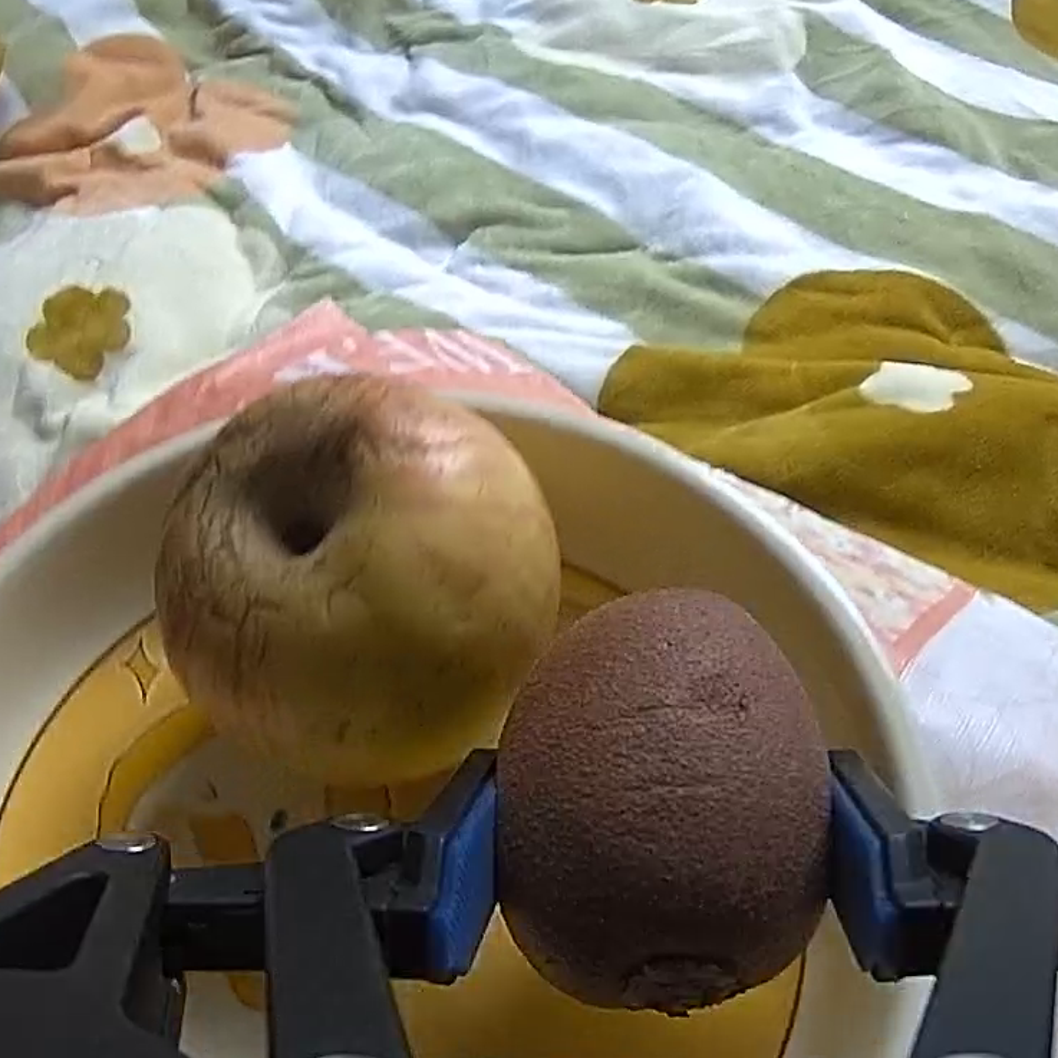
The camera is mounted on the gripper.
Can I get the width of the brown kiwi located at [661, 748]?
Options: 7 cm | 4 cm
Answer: 4 cm
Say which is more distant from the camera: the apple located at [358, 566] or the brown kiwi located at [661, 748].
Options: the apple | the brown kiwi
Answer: the apple
